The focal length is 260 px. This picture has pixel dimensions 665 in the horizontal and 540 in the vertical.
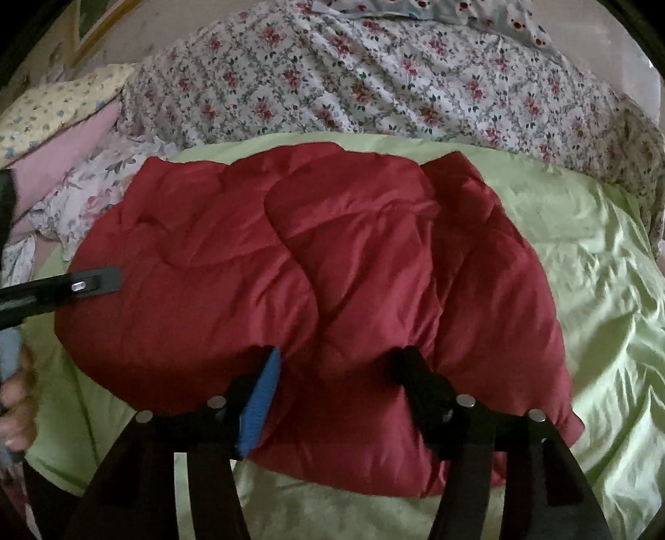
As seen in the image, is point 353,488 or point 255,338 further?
point 255,338

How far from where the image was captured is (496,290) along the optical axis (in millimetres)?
120

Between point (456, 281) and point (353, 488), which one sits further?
point (456, 281)

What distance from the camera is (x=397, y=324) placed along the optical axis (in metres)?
0.120

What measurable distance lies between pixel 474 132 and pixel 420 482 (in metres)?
0.564

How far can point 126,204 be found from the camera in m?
0.244

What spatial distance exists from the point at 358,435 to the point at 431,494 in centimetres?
5.0

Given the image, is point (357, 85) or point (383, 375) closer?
point (383, 375)

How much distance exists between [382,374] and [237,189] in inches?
7.42

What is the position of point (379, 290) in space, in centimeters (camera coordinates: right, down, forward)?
(2.3, 1.0, 12.8)

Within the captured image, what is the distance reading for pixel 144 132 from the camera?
21.41 inches

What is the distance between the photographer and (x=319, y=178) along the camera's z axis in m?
0.205

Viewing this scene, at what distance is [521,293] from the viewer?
0.378 ft

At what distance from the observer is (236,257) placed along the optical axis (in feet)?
0.505

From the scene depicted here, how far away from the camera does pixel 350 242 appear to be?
15.0cm

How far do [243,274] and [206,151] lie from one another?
54.1 cm

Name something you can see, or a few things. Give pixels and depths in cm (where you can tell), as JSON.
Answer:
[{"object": "green bedspread", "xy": [586, 290]}, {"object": "floral quilt", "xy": [374, 78], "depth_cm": 40.7}, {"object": "yellowish pillow", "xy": [56, 107]}]

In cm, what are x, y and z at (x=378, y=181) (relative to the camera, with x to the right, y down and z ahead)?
(3.5, -6.8, 19.0)
